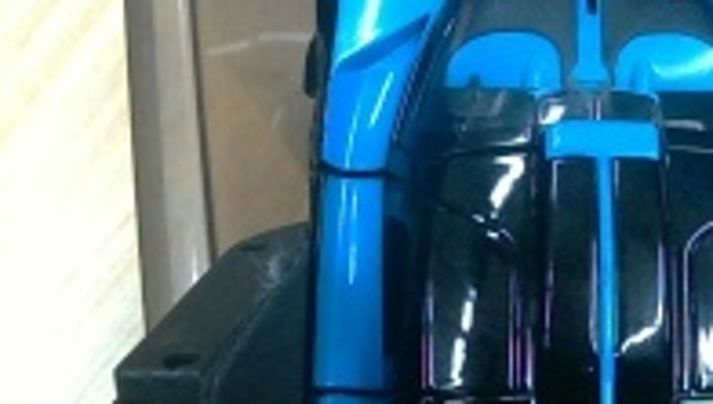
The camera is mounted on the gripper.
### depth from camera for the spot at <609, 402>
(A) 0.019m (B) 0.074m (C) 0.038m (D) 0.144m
(B)

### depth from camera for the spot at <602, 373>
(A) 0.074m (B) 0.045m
(A)

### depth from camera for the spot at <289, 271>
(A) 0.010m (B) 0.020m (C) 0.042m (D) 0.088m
(D)

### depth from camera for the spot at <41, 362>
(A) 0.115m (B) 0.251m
(B)

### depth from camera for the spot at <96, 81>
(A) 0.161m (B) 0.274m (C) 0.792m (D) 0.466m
(B)

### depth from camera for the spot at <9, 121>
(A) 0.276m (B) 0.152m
(A)

